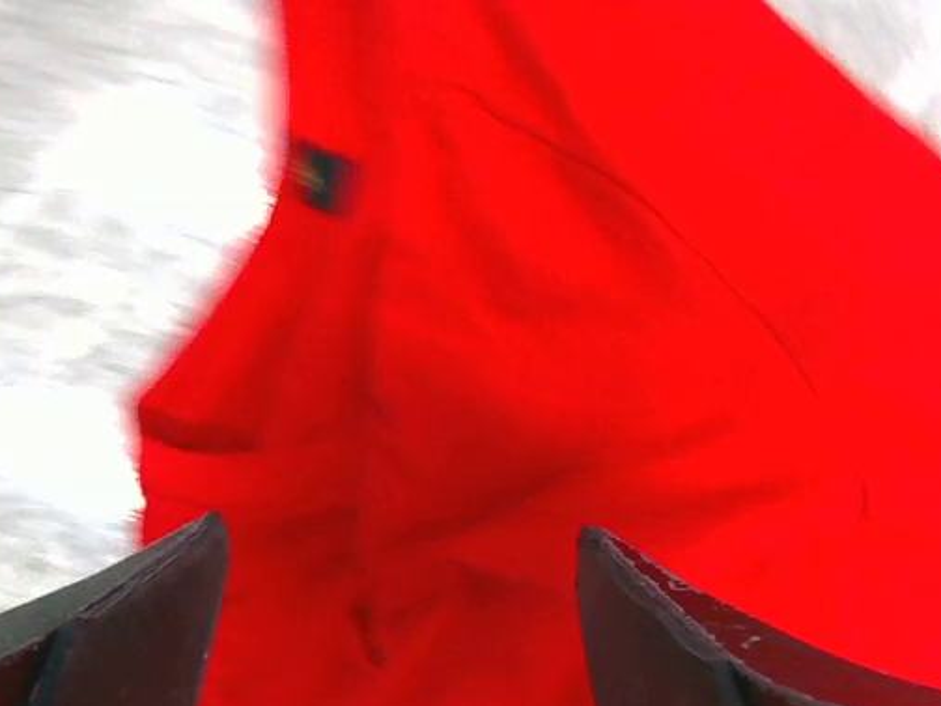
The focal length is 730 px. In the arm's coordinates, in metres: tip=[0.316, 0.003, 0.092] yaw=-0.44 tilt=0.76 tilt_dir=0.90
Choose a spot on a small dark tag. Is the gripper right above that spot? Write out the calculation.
Small dark tag: at (322, 172)
Spot straight below the gripper: (360, 475)
Gap right in the image ≈ -0.010 m
Gap up in the image ≈ 0.089 m
Image right, in the arm's axes = (cos(yaw), sin(yaw)) = (cos(-0.44), sin(-0.44)) = (0.905, -0.426)
Image up, in the arm's axes = (-sin(yaw), cos(yaw)) = (0.426, 0.905)
Move = gap right × image right + gap up × image up = -0.010 × (0.905, -0.426) + 0.089 × (0.426, 0.905) = (0.029, 0.085) m
New position = tip + move = (0.316, 0.003) + (0.029, 0.085) = (0.345, 0.088) m
Distance to move = √(0.029² + 0.085²) = 0.090 m
Lined up (within 0.02 m)? 0.090 ≥ 0.02, so no
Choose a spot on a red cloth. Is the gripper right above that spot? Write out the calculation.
Red cloth: at (645, 284)
Spot straight below the gripper: (360, 475)
Gap right in the image ≈ 0.088 m
Gap up in the image ≈ 0.059 m
Image right, in the arm's axes = (cos(yaw), sin(yaw)) = (cos(-0.44), sin(-0.44)) = (0.905, -0.426)
Image up, in the arm's axes = (-sin(yaw), cos(yaw)) = (0.426, 0.905)
Move = gap right × image right + gap up × image up = 0.088 × (0.905, -0.426) + 0.059 × (0.426, 0.905) = (0.105, 0.016) m
New position = tip + move = (0.316, 0.003) + (0.105, 0.016) = (0.421, 0.019) m
Distance to move = √(0.105² + 0.016²) = 0.106 m
Lined up (within 0.02 m)? 0.106 ≥ 0.02, so no
